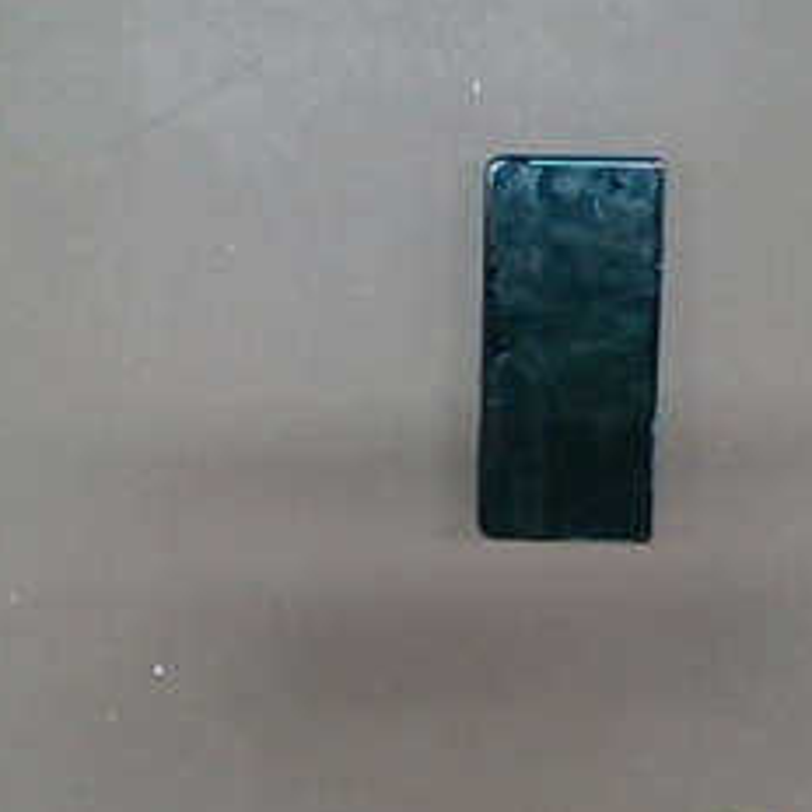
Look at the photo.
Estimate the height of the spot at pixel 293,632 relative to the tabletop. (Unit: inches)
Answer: roughly 0.0 in
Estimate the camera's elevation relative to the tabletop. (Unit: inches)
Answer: roughly 21.9 in
